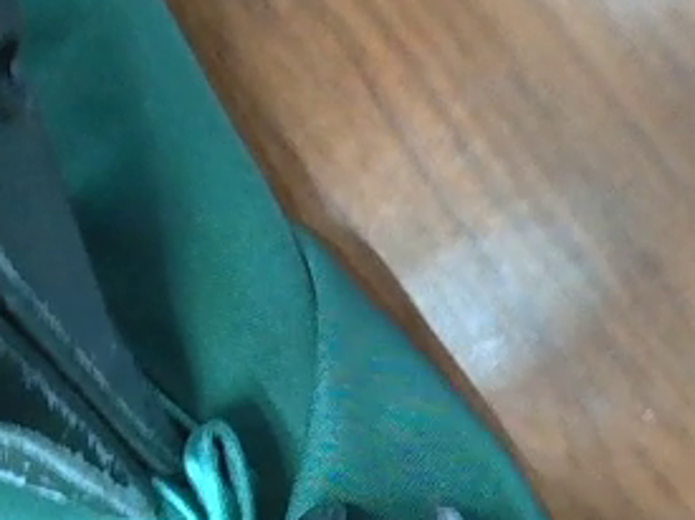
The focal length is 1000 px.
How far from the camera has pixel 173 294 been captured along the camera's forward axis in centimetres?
16.2

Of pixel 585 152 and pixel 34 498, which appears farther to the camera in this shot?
pixel 34 498

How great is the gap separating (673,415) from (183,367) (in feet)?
0.25

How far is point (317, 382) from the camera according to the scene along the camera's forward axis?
5.91 inches

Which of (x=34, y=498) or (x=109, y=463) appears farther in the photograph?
(x=34, y=498)

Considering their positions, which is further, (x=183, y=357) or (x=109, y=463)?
(x=183, y=357)

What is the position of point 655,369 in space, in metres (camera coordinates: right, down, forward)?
(0.044, 0.016, 0.139)

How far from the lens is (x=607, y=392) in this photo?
5.59 inches

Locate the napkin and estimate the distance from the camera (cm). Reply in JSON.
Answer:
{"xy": [395, 420], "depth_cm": 14.7}

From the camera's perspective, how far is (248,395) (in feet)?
0.52

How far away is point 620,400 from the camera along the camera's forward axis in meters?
0.14

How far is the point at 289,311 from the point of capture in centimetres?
15.5

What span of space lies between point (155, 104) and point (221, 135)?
0.01 meters

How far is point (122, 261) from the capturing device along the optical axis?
0.536 feet

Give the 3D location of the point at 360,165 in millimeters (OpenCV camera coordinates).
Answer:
(2, -14, 154)

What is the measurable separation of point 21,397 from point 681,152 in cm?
9.1

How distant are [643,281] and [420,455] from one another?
0.135ft

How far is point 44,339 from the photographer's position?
121 mm
